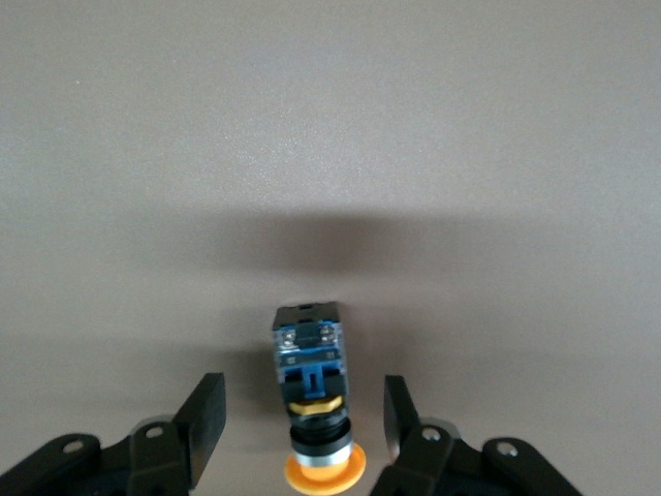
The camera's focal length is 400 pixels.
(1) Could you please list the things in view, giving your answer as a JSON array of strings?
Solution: ["push-button switch with a yellow-orange cap and a blue and black body", "two black gripper fingers", "plain grey surface"]
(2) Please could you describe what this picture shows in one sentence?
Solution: A push-button switch with a yellow-orange cap and a blue and black body is seen between the two open black fingers of a gripper, against a plain grey surface with soft shadows.
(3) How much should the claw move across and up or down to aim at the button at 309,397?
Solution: 0.0 centimeters right, 0.6 centimeters down
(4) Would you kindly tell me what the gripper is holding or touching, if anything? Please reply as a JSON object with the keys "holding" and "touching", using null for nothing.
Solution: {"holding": null, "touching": null}
